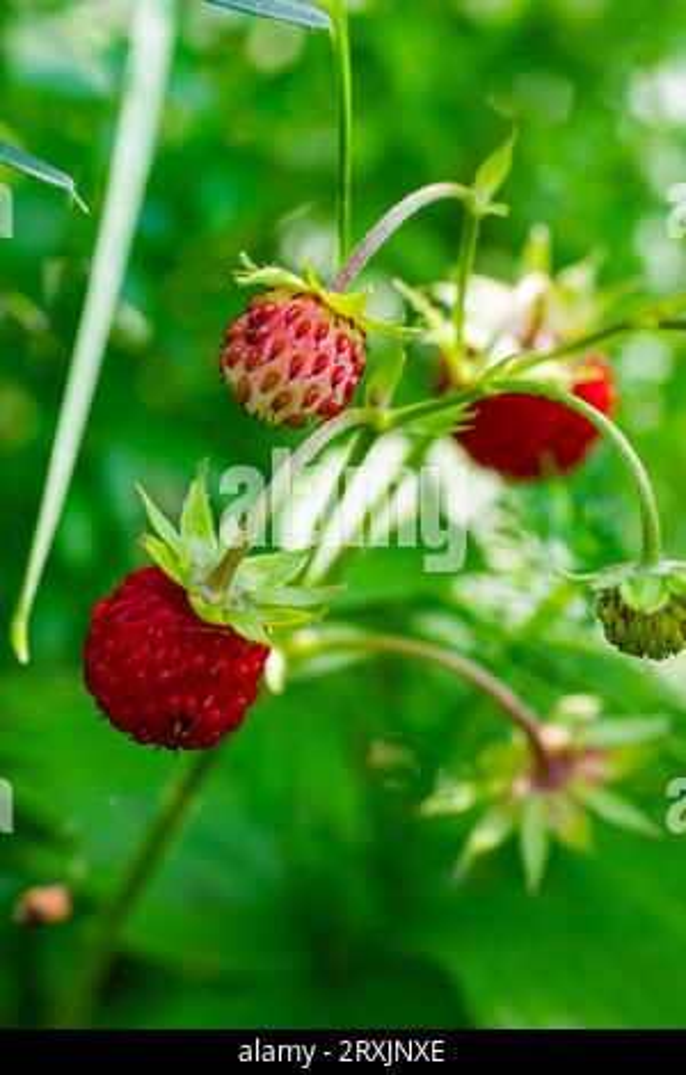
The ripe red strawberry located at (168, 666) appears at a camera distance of six inches.
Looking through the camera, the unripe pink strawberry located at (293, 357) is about six inches away.
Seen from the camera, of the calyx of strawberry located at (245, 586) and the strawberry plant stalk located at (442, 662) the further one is the strawberry plant stalk.
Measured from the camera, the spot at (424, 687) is ten inches away.
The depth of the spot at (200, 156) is ten inches.
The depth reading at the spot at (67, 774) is ten inches.
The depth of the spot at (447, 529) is ten inches.
